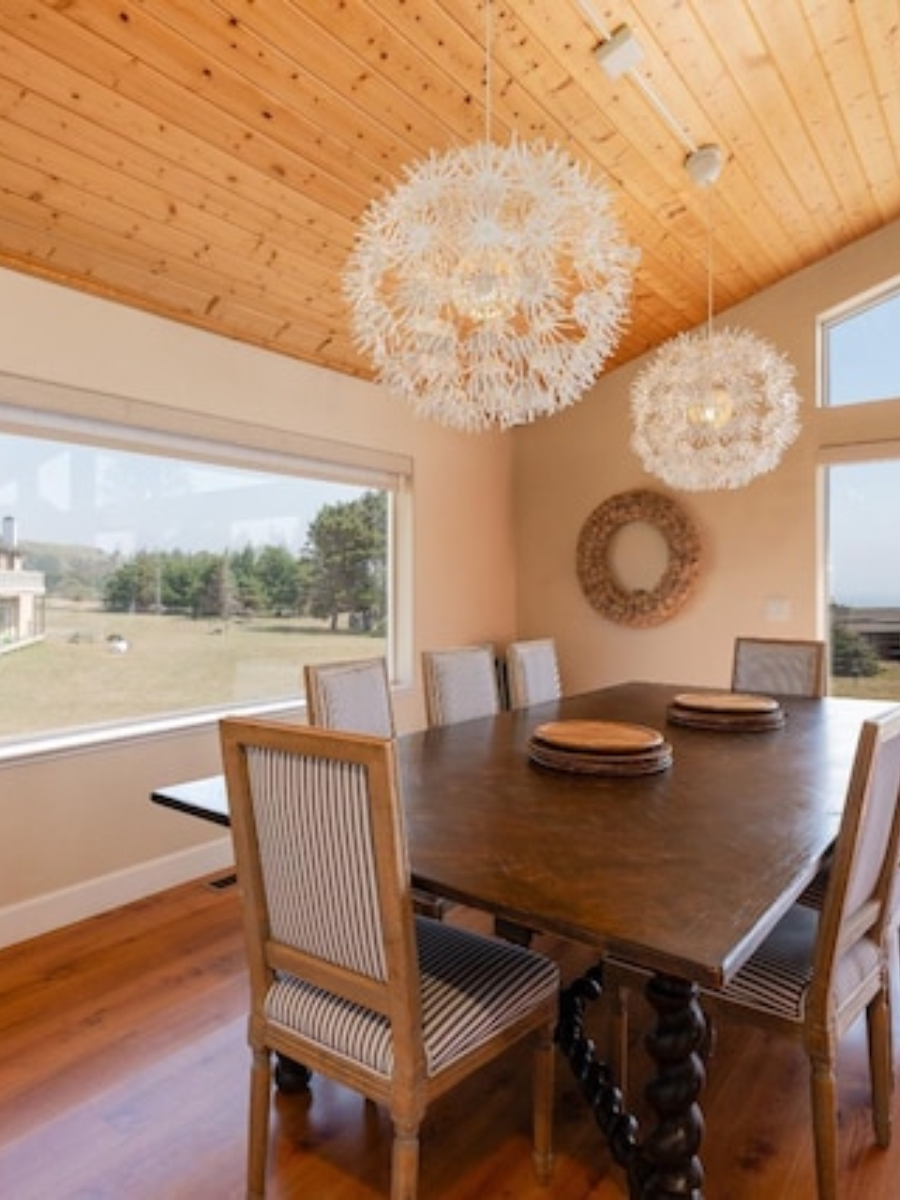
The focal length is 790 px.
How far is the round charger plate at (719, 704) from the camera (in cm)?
276.6
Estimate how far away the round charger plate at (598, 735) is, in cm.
223.0
